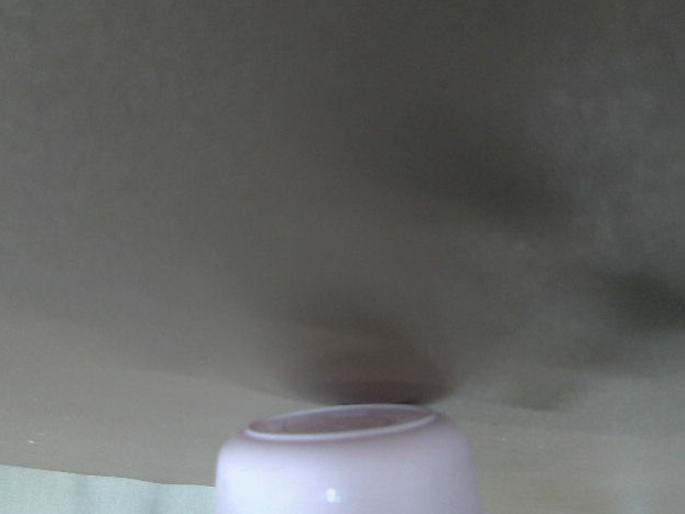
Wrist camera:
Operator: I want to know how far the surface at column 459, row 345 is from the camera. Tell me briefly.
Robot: Close to 0.091 meters.
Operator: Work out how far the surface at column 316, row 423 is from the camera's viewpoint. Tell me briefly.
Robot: That's 0.123 meters.
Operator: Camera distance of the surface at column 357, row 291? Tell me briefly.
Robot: 0.074 meters.
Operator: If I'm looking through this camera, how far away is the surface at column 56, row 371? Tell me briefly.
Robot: That's 0.132 meters.
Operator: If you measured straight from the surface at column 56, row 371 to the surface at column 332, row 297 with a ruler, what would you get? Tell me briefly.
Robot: They're about 0.094 meters apart.
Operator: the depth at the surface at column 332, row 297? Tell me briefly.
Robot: Looks like 0.077 meters.
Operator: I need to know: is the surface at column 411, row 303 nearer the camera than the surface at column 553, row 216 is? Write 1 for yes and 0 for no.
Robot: 0
